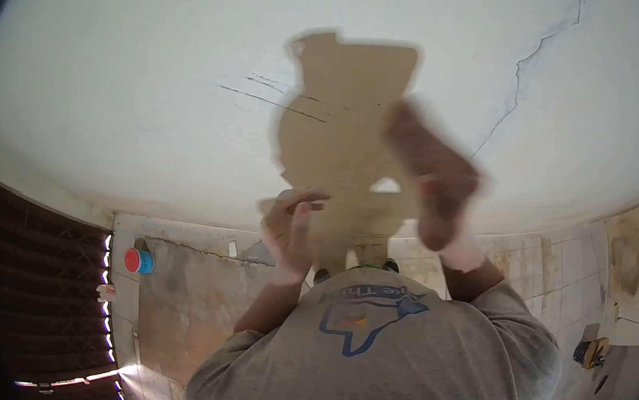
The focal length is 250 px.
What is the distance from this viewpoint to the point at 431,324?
9.41 inches

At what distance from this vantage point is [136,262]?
128.4 centimetres

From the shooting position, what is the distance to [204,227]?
5.075ft

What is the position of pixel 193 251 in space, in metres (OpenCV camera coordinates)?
(-0.844, 0.358, 1.462)

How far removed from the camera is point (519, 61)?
0.15 meters

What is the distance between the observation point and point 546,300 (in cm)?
112.8

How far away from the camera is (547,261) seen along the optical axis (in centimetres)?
119.8

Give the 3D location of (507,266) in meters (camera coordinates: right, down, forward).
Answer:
(1.266, 0.484, 1.260)

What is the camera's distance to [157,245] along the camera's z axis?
1.51 metres

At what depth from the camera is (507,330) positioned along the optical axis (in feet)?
0.60

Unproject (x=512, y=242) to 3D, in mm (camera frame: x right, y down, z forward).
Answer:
(1345, 331, 1301)

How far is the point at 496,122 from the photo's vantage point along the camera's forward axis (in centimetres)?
26.1
